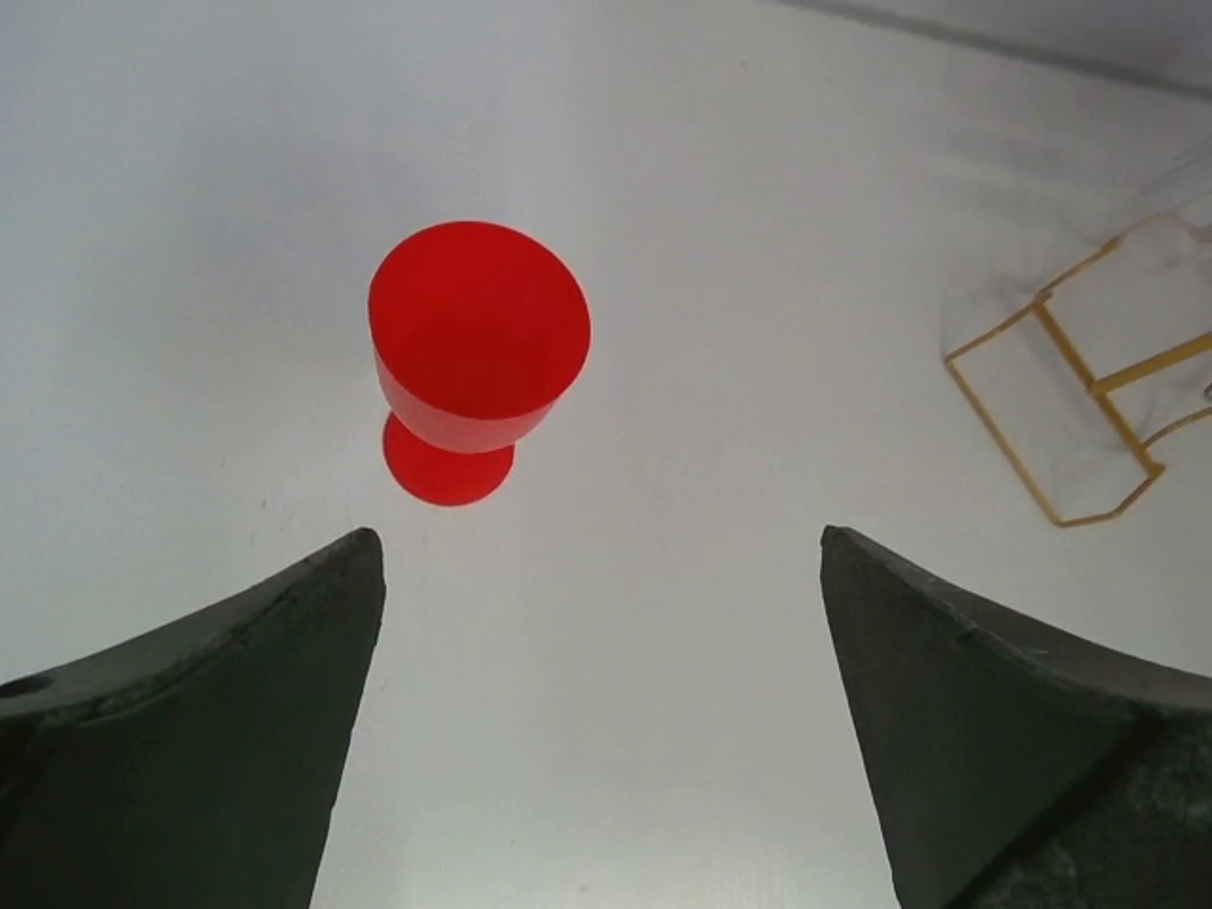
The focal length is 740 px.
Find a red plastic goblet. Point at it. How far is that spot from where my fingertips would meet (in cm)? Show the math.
Where the fingertips would meet: pixel (600, 547), depth ~ 14.9 cm
Red plastic goblet: pixel (478, 311), depth ~ 30.8 cm
Forward = object depth - fingertip depth = 30.8 - 14.9 = 15.9 cm
Right of the fingertips ~ -5.4 cm
Down from the fingertips ~ -7.9 cm
Straight-line distance = sqrt(forward**2 + right**2 + down**2) = sqrt(15.9**2 + (-5.4)**2 + (-7.9)**2) = 18.6 cm
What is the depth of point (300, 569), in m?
0.121
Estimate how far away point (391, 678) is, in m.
0.390
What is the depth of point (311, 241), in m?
0.437
